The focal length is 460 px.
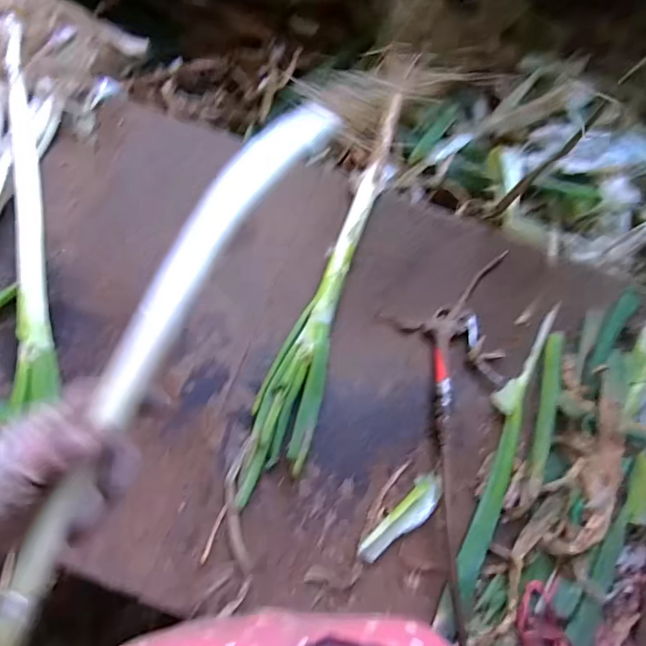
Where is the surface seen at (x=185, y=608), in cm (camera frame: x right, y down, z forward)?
(-14.7, 30.6, 49.1)

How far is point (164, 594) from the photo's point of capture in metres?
0.49

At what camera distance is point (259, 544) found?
1.712 ft

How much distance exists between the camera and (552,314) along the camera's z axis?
2.014 ft

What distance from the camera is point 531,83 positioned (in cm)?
74.2

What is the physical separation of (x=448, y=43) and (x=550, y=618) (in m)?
0.86

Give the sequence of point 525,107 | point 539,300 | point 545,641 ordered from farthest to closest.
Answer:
point 525,107
point 539,300
point 545,641

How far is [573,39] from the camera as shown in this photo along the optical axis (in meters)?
0.77

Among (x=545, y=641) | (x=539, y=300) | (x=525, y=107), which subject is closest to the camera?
(x=545, y=641)

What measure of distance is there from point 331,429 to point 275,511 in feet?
0.37

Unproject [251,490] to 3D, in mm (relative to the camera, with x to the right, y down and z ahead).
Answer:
(-82, 194, 530)

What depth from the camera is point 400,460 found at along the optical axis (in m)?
0.57

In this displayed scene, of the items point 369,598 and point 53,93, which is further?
point 53,93

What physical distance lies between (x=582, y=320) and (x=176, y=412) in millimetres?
538

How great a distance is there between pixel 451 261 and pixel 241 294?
28.6 centimetres

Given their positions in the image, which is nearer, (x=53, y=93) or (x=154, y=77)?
(x=53, y=93)

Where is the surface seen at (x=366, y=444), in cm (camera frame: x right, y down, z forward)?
(5.4, 15.1, 57.0)

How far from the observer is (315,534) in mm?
534

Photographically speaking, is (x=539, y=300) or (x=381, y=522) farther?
(x=539, y=300)

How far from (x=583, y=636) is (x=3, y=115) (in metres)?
0.91

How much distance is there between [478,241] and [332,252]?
7.99 inches

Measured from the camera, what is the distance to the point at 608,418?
57.0 cm

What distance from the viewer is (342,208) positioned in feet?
2.15
